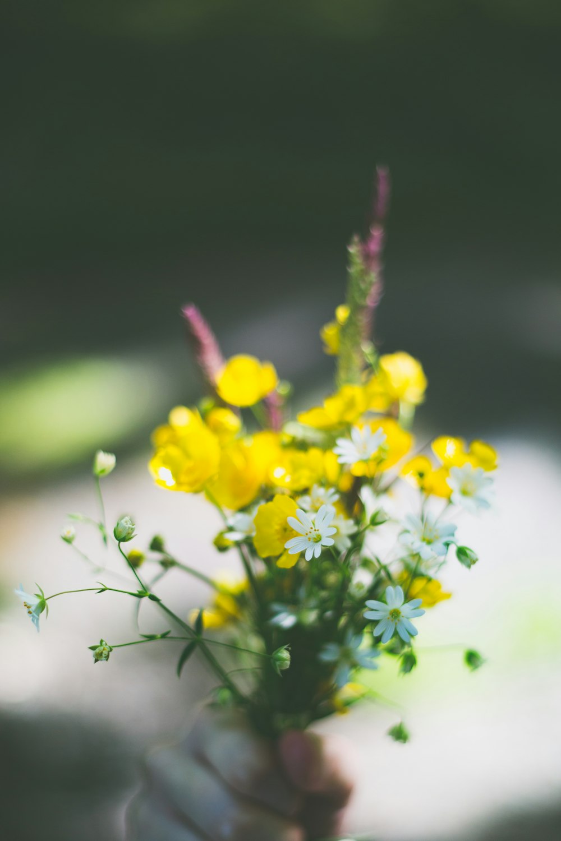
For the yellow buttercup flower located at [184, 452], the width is 0.024 meters.
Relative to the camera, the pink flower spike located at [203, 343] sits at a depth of 0.300 meters.
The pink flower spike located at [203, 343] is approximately 0.007 meters in width.
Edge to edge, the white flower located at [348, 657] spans 0.019 meters.
